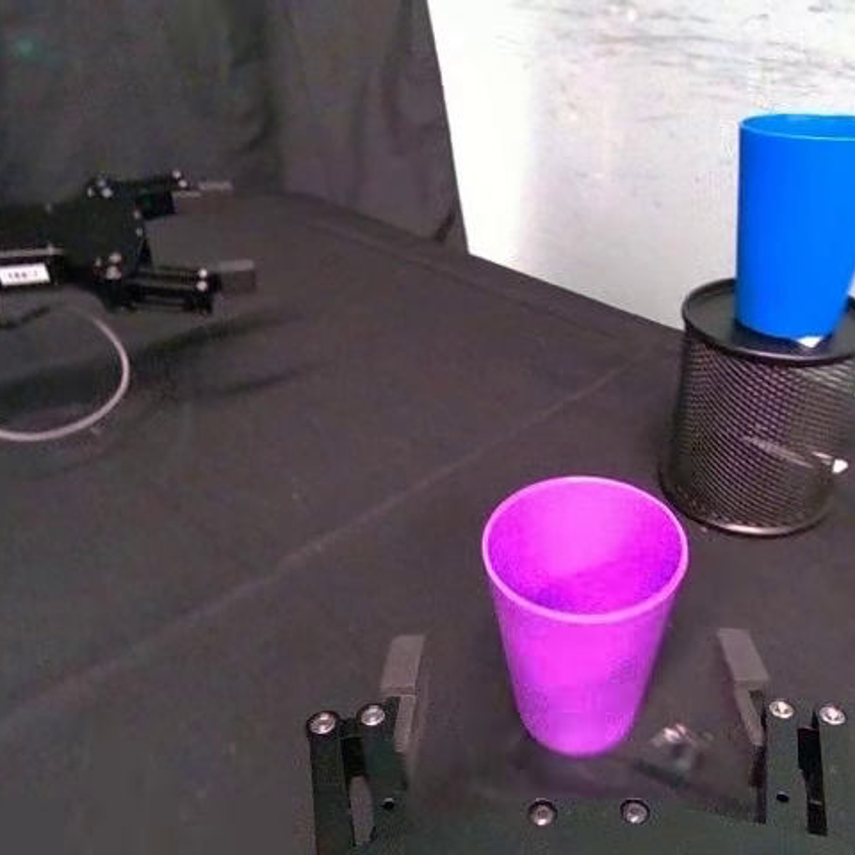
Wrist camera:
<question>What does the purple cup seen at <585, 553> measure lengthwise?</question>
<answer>9.2 cm</answer>
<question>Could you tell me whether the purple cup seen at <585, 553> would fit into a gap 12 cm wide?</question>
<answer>yes</answer>
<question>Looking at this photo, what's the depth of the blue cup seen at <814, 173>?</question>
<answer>25.4 cm</answer>
